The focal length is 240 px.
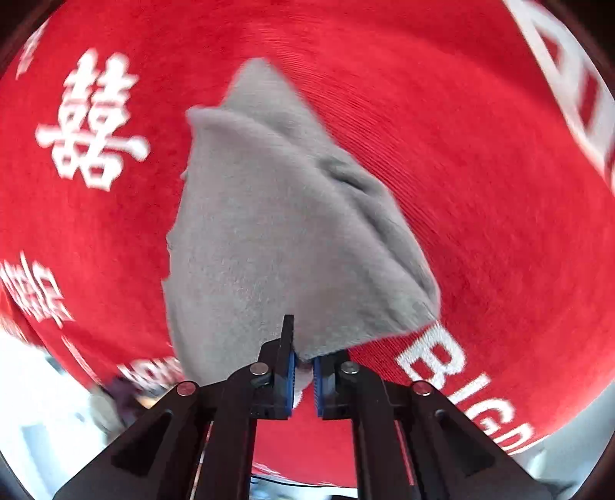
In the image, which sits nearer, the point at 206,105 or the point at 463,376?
the point at 463,376

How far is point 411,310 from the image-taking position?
91 mm

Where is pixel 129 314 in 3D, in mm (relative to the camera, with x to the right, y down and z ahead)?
(-416, 116, 445)

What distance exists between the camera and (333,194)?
0.111m

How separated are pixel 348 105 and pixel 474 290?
11.6 centimetres

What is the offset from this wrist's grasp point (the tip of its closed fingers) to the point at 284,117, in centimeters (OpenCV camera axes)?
(-1.4, -13.0, 0.1)

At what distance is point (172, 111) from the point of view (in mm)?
215

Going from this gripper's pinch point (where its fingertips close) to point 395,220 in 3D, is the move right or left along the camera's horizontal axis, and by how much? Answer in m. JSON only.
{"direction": "right", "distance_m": 0.040}

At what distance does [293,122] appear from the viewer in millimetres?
127

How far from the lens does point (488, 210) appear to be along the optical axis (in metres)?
0.075

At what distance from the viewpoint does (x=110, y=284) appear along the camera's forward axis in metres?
0.360

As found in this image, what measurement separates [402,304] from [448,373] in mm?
52

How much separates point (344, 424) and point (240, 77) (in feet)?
0.984

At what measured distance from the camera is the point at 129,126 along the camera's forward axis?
19.9 centimetres

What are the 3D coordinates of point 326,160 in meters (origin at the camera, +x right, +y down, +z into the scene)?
(0.012, -0.056, 0.119)

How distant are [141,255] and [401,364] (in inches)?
16.62

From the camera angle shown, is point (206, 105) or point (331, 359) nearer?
point (331, 359)

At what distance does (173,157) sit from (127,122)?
0.089 meters

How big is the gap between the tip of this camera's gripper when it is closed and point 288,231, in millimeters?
57

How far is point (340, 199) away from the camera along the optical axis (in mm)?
109

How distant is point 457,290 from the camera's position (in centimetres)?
9.1

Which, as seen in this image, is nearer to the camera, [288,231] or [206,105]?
[288,231]

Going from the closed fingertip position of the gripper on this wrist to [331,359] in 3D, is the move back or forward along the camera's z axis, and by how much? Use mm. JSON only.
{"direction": "back", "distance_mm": 39}

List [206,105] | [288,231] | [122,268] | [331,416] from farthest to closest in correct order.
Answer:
[122,268] > [206,105] > [288,231] > [331,416]

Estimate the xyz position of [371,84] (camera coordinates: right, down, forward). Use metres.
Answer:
(0.037, -0.099, 0.099)

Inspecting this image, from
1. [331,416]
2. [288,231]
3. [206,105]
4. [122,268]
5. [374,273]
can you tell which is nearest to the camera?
[331,416]

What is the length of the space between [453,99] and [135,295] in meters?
0.564
